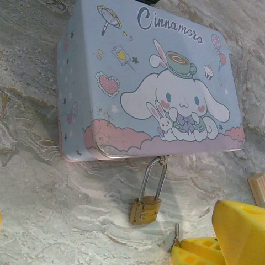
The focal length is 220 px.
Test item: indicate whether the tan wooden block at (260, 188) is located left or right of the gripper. right
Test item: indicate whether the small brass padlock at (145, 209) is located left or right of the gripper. right
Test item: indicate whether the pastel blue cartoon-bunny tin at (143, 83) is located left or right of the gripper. right
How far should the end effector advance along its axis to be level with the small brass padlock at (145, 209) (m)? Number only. 0.092
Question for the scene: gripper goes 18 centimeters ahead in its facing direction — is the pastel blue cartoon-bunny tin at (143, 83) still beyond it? no
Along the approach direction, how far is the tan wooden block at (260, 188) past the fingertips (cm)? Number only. 19.1
